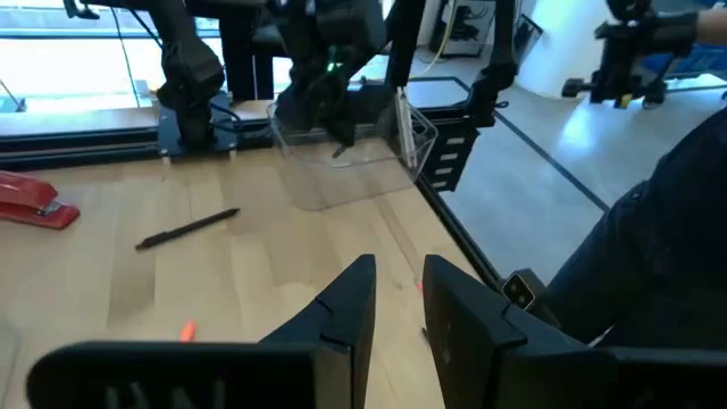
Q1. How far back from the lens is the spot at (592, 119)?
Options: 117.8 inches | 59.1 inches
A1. 117.8 inches

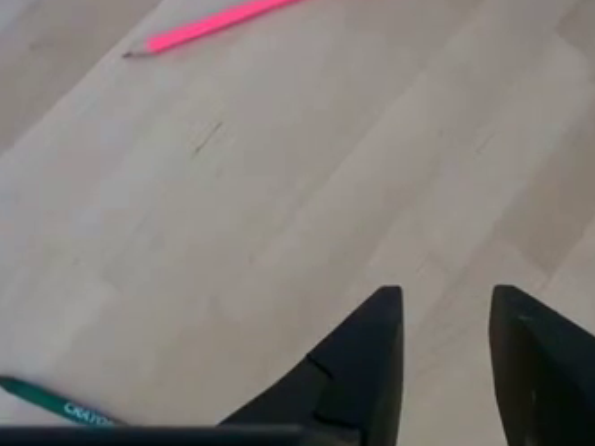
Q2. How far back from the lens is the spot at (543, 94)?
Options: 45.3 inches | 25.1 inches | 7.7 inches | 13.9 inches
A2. 13.9 inches

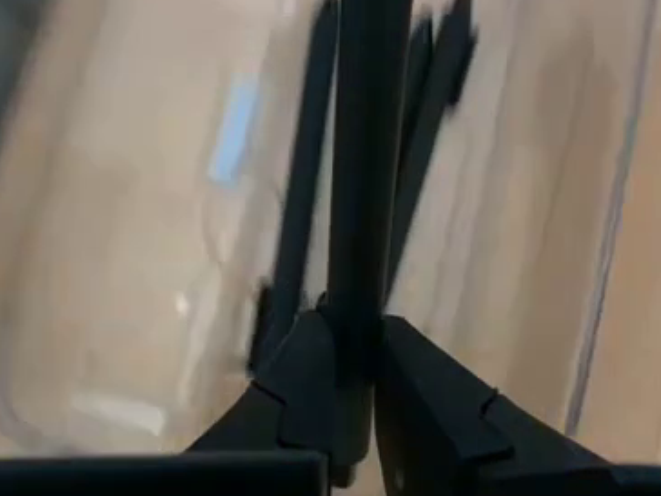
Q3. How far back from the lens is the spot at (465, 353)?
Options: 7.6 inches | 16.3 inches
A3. 7.6 inches

